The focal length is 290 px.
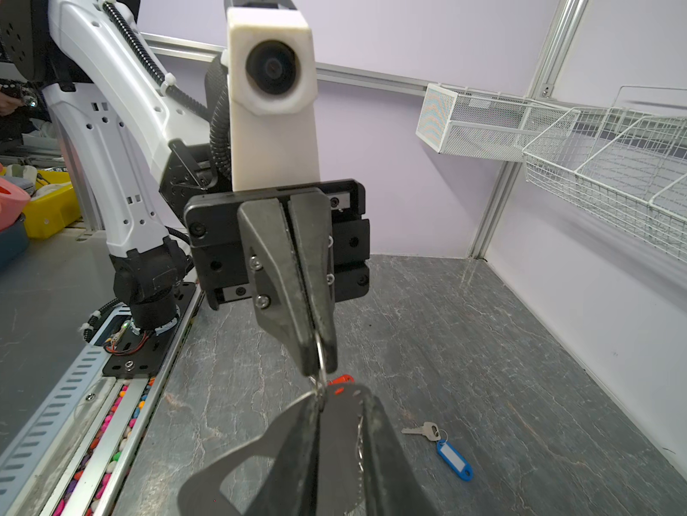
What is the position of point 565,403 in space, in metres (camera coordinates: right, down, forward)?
(0.355, 0.218, 0.474)

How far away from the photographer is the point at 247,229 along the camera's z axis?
132 millimetres

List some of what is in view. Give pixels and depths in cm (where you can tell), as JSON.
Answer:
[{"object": "blue tag", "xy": [453, 460], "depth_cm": 37.6}, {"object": "silver ring", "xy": [320, 353]}]

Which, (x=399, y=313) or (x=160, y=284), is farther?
(x=399, y=313)

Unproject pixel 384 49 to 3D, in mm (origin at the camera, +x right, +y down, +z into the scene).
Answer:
(88, -415, 601)

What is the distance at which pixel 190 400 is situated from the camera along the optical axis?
1.305ft

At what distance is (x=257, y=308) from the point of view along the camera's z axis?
157mm

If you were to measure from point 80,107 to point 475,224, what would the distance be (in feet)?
2.812

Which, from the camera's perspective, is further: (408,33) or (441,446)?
(408,33)

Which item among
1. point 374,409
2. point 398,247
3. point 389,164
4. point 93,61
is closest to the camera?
point 374,409

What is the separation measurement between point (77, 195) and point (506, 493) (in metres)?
0.937

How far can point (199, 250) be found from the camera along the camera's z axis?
147 mm

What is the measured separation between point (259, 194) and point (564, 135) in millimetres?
674

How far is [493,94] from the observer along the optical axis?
2.111 feet

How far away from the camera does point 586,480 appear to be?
1.260 ft

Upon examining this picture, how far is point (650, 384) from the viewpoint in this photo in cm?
47.0

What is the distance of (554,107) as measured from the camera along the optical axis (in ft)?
1.919

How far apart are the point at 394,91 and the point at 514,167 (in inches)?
14.42
